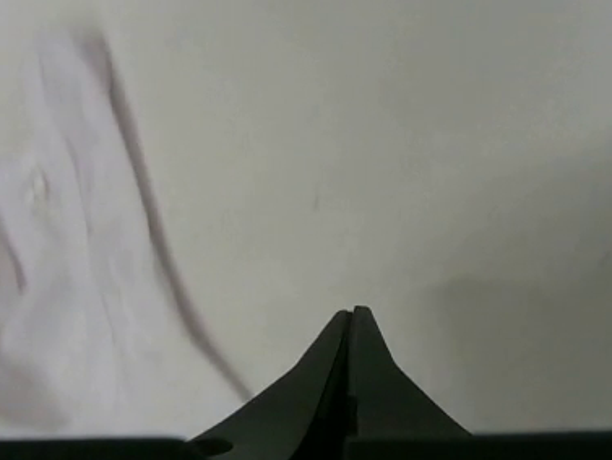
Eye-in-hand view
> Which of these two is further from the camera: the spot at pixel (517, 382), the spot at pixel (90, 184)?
the spot at pixel (90, 184)
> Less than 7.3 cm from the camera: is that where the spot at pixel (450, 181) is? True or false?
false
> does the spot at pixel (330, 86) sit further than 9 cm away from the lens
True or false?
true
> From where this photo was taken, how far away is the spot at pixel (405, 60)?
about 18.6 cm
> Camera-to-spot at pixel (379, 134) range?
about 19.5 cm
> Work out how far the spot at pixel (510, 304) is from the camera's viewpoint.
about 17.5 cm
